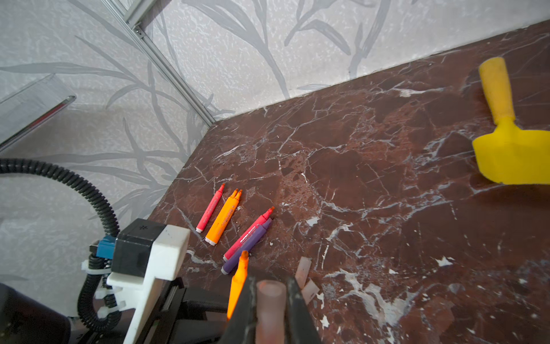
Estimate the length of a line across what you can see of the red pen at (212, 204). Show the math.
True size ≈ 12.0 cm
Edge pixels: (198, 231), (224, 184)
Size in pixels = √((224 - 198)² + (231 - 184)²) = 54 px
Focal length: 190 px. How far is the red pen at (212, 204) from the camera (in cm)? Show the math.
Distance from the camera = focal length × true size / size in pixels = 190 × 12.0 / 54 = 42.2 cm
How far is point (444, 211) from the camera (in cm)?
22.9
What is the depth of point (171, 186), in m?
0.666
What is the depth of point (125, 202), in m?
0.621
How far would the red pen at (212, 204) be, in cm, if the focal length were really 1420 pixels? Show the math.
Distance from the camera = focal length × true size / size in pixels = 1420 × 12.0 / 54 = 315.6 cm
